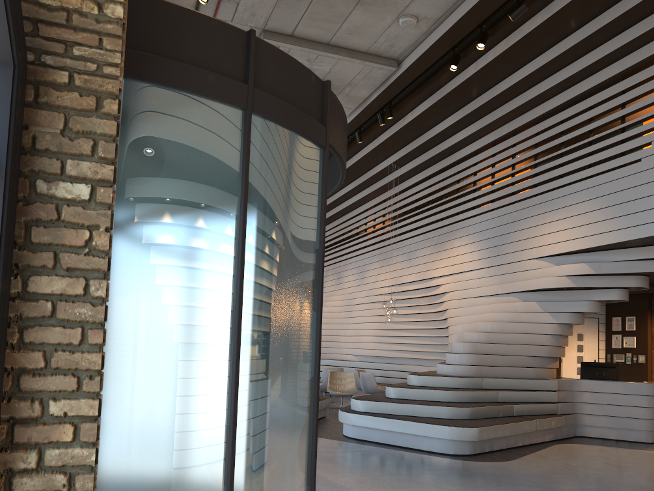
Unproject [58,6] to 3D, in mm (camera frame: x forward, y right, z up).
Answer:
(2009, -899, 794)

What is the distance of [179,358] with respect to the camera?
244cm

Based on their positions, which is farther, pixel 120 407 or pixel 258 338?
pixel 258 338

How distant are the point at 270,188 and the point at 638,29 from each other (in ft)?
22.7

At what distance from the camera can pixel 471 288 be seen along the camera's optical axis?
36.7 feet

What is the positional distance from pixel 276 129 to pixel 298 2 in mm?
6311

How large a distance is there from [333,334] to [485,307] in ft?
24.1

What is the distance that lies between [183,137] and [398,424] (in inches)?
226

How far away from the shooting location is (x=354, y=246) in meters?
17.0

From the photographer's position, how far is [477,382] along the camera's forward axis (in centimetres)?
847

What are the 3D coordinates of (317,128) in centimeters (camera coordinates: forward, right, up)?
(320, -5, 63)

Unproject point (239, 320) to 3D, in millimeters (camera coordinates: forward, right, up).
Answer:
(2611, -404, -342)

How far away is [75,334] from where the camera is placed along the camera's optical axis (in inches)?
78.9

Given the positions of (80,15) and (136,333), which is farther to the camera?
(136,333)

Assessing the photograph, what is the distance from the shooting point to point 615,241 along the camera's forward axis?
318 inches

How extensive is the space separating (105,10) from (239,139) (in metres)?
0.86

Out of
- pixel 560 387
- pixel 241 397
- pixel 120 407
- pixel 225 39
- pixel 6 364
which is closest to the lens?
pixel 6 364

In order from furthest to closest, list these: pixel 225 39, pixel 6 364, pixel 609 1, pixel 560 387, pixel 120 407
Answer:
1. pixel 560 387
2. pixel 609 1
3. pixel 225 39
4. pixel 120 407
5. pixel 6 364

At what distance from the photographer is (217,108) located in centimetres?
270

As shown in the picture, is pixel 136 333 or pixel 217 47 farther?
pixel 217 47

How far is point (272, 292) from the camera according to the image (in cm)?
281

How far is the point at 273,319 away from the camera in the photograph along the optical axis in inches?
110

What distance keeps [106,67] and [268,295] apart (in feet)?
3.94
